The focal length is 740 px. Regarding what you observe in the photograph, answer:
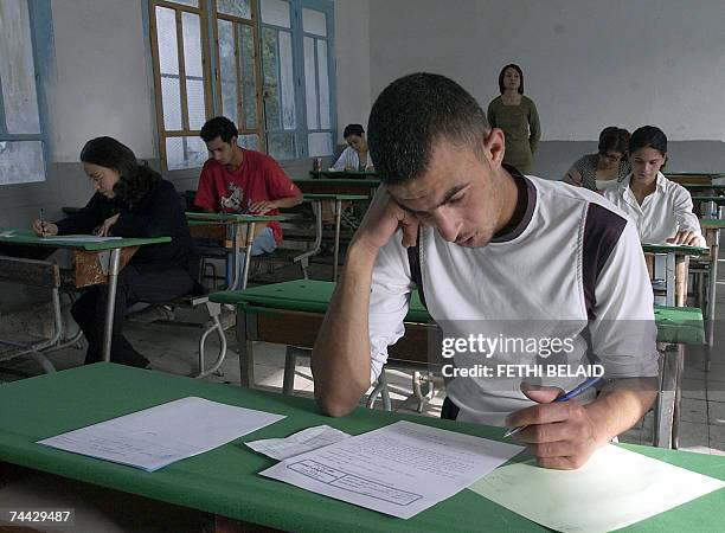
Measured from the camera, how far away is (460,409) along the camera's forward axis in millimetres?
1272

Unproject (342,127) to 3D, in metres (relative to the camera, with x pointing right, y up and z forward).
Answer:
(-0.24, 1.69, 8.95)

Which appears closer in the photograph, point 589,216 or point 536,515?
point 536,515

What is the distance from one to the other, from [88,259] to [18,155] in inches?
76.6

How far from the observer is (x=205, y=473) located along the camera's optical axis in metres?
0.91

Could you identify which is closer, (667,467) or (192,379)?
(667,467)

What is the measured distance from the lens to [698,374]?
3.65 meters

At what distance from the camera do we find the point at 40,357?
3107mm

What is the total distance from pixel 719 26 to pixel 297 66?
470 cm

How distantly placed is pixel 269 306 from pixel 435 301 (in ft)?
3.36

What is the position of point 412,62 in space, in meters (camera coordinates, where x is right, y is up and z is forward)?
(0.65, 2.65, 9.56)

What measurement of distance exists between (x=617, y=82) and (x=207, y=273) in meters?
5.52

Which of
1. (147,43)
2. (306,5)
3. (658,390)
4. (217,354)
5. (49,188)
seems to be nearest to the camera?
(658,390)

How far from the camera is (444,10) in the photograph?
9.24 m

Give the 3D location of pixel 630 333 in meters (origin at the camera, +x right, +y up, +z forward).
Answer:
(0.40, -0.10, 1.10)

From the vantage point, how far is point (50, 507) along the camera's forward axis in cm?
103

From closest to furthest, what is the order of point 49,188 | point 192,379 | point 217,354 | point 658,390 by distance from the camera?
point 658,390
point 192,379
point 217,354
point 49,188

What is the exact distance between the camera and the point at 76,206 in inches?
197

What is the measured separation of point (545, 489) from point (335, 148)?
810cm

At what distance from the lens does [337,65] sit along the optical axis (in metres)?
8.78

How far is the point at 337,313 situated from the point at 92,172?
2619mm

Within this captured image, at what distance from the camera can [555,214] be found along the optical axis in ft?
3.84

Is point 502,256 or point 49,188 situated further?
point 49,188
